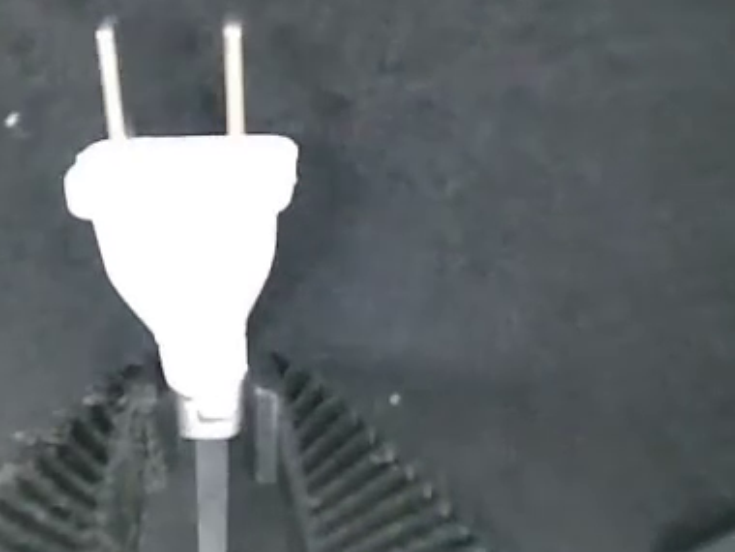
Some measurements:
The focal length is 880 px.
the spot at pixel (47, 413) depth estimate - 12.9 cm
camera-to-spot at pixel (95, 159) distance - 10.3 cm
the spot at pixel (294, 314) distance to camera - 12.1 cm
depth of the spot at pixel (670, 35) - 10.3 cm
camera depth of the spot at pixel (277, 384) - 11.7 cm
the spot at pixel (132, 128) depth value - 10.6 cm
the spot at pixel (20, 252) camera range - 11.5 cm
